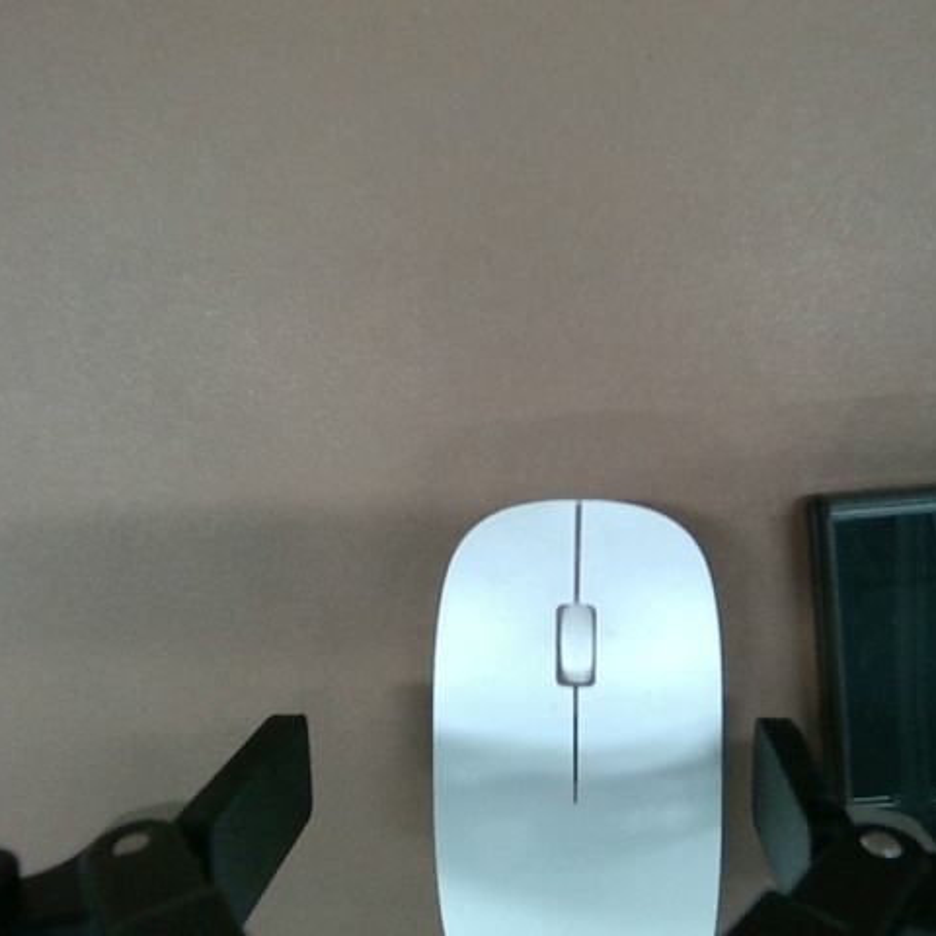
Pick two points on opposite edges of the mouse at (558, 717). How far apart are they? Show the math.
True span ≈ 5.5 cm
Endpoints: (433, 717), (722, 717)
Apparent span = 722 − 433 = 289 px
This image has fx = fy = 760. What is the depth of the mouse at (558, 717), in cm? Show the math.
Distance from the camera = focal length × true span / apparent span = 760 × 5.5 / 289 = 14.5 cm
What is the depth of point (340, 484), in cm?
16.7
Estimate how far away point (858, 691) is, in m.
0.146
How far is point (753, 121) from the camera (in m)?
0.157
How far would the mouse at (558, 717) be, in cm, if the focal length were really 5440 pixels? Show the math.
Distance from the camera = focal length × true span / apparent span = 5440 × 5.5 / 289 = 103.5 cm
